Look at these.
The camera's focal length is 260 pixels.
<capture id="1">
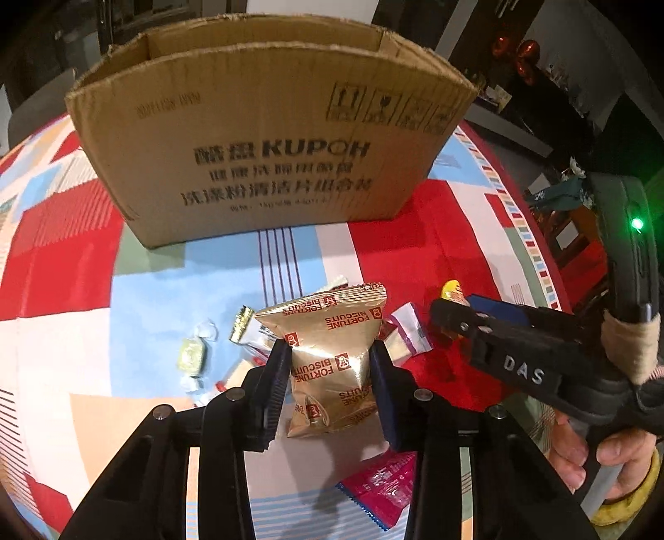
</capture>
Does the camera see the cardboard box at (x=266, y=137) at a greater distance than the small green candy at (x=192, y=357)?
No
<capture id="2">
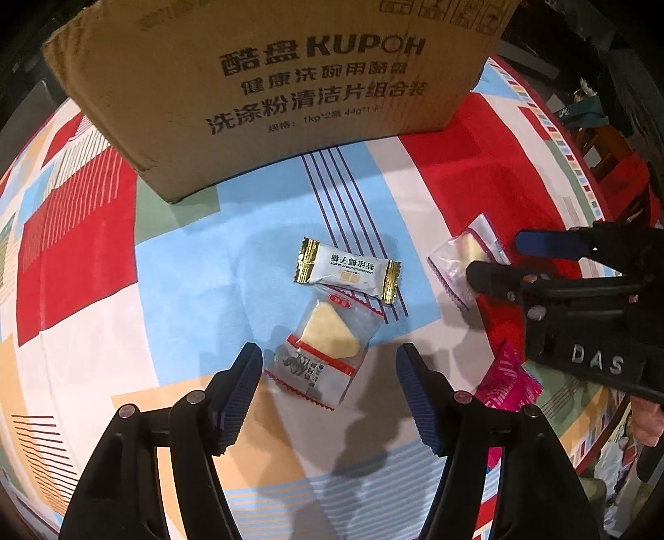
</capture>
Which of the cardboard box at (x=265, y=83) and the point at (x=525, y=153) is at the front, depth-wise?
The cardboard box at (x=265, y=83)
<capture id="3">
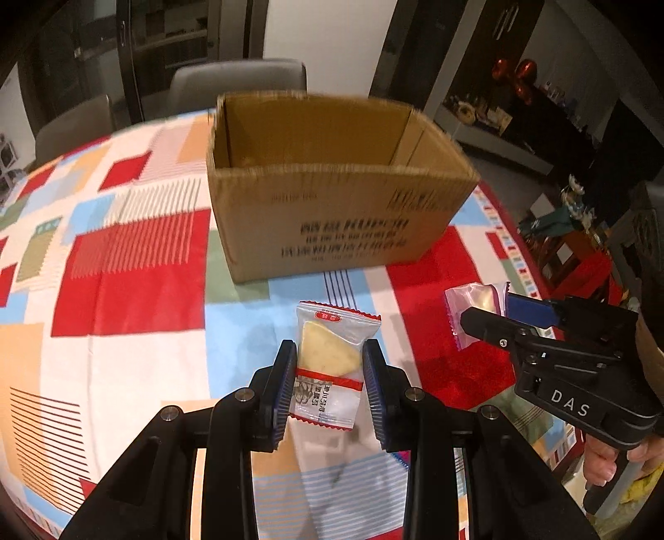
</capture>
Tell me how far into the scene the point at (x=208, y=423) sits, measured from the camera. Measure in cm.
6.5 cm
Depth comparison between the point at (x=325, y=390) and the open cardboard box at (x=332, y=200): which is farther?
The open cardboard box at (x=332, y=200)
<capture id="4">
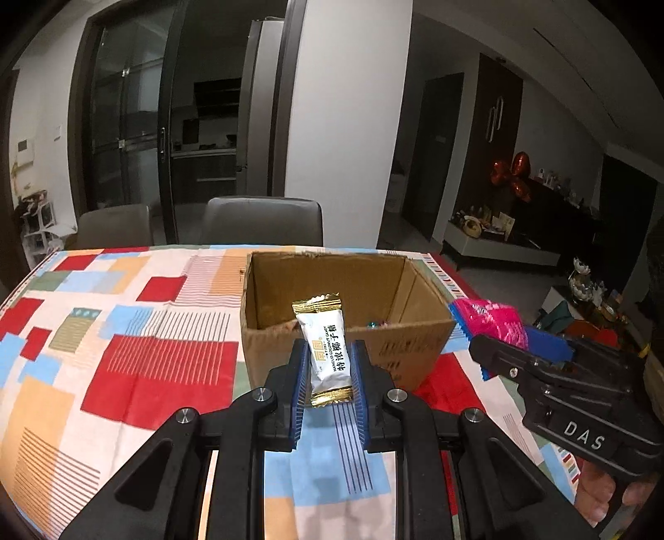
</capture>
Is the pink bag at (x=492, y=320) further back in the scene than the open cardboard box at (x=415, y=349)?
No
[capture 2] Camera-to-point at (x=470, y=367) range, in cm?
14.3 cm
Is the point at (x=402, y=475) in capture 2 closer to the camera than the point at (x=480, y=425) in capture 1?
No
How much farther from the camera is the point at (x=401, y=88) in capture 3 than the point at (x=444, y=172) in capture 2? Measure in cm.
231.1 cm
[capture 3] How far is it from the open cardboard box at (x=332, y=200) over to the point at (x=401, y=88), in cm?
346.3 cm
